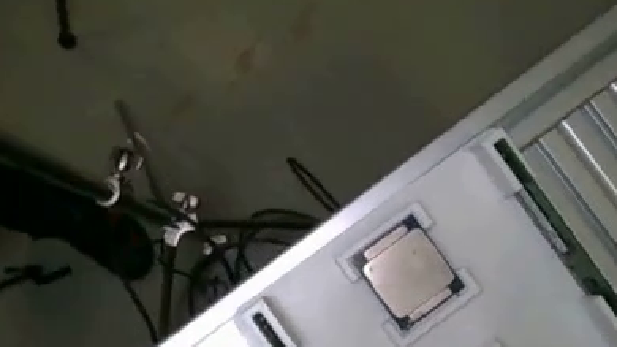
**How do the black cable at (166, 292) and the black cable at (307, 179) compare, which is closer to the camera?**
black cable at (166, 292)

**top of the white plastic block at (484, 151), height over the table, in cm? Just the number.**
3.2

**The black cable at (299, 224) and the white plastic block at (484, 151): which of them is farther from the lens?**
black cable

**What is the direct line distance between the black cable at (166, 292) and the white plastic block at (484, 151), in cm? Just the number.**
68.7

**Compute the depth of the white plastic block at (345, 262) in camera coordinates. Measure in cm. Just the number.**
35.7

